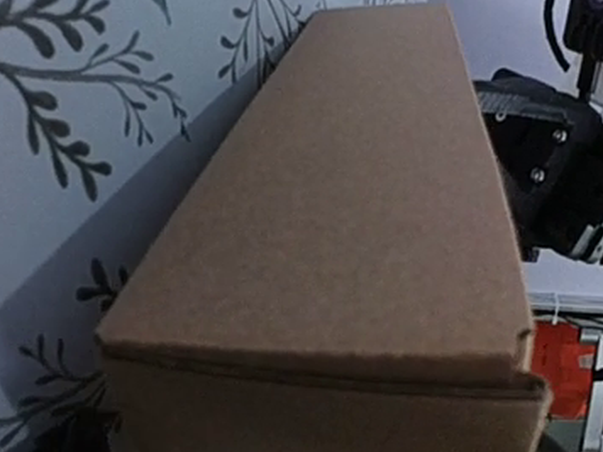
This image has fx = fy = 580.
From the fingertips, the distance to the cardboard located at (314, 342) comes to 4.3cm.
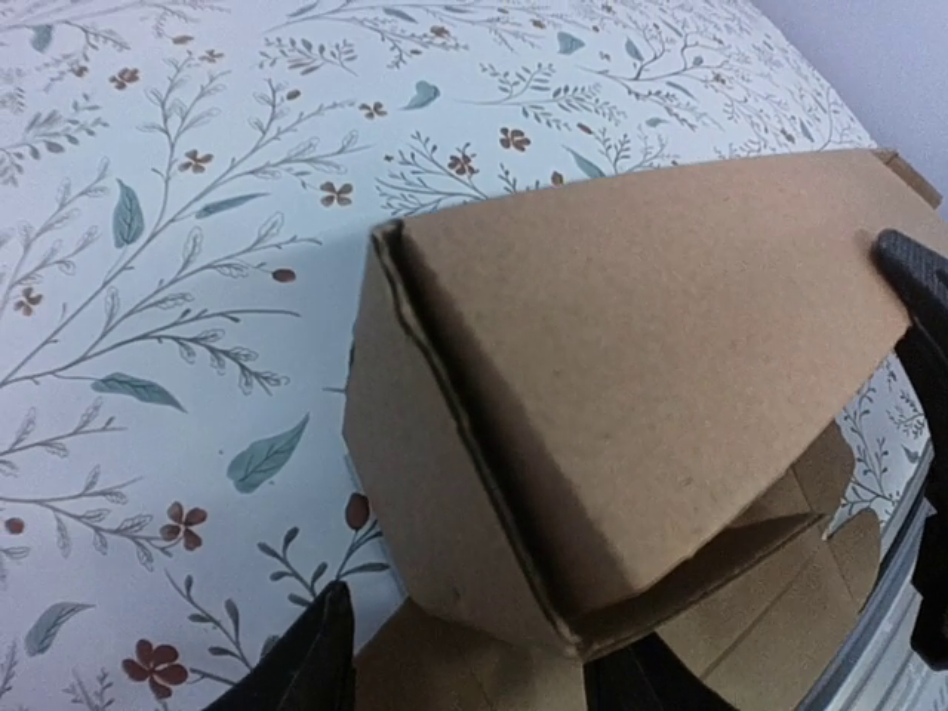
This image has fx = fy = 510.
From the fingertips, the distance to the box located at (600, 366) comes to 6.7cm.
